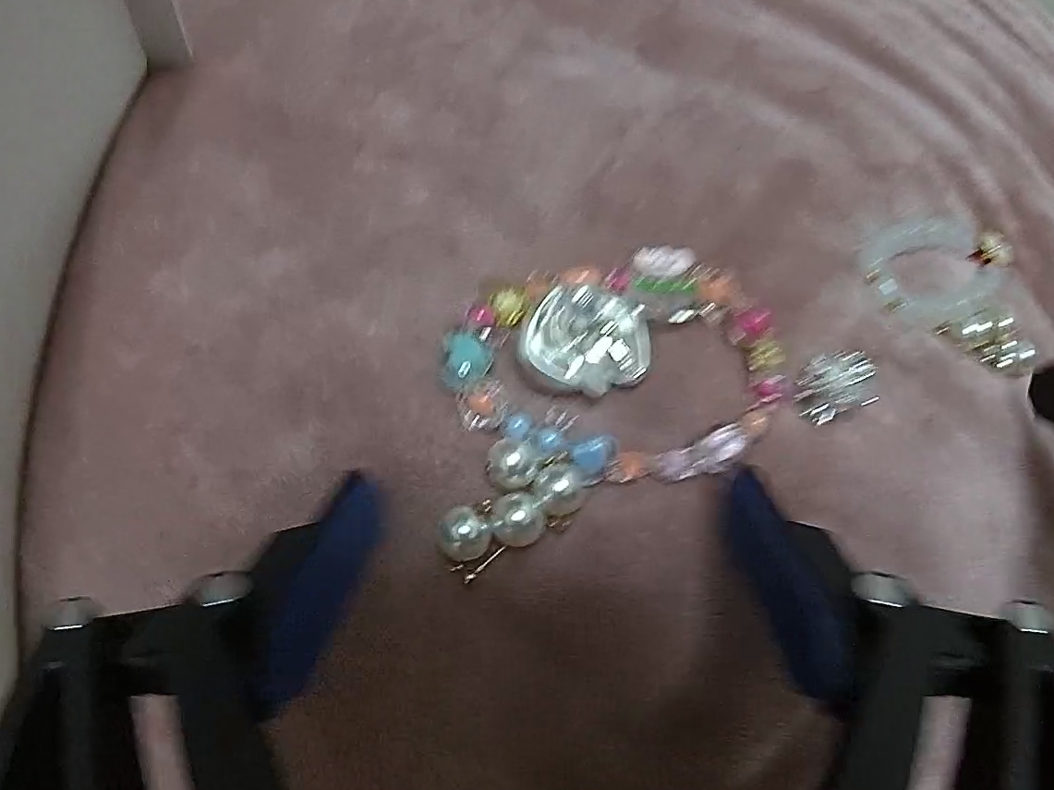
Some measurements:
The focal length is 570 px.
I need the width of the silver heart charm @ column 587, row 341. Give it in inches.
Approx. 1.3 in
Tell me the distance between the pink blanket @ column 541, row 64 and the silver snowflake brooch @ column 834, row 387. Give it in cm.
Approx. 13.6 cm
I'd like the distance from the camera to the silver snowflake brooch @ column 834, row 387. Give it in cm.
Approx. 13.2 cm
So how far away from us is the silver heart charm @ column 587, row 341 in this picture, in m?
Approx. 0.134 m
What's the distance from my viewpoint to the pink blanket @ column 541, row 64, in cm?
Approx. 17.7 cm
